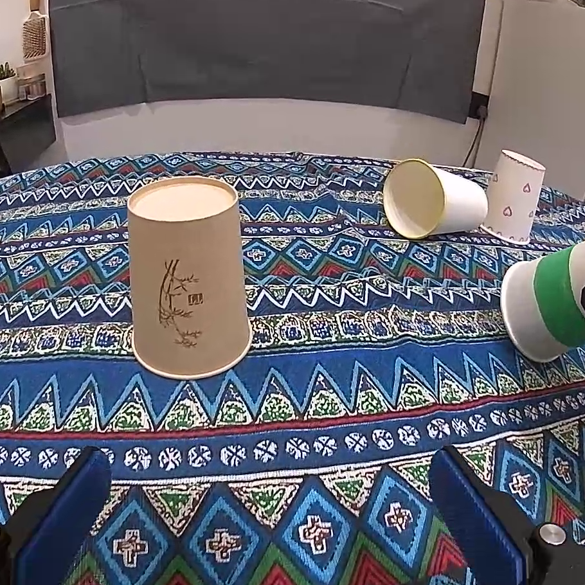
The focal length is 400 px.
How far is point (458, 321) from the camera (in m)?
0.256
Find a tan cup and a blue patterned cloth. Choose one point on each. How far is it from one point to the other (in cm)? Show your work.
Tan cup: pixel (191, 328), depth ≈ 18.6 cm
Blue patterned cloth: pixel (267, 571), depth ≈ 13.3 cm
Gap across the image ≈ 10.1 cm
Depth gap = 18.6 - 13.3 = 5.3 cm
Total distance = sqrt(gap across the image^2 + depth gap^2) = sqrt(10.1^2 + 5.3^2) = 11.4 cm
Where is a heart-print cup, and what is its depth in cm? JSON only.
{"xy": [513, 191], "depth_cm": 33.8}
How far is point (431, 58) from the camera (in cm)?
83.1
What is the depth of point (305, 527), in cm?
14.8
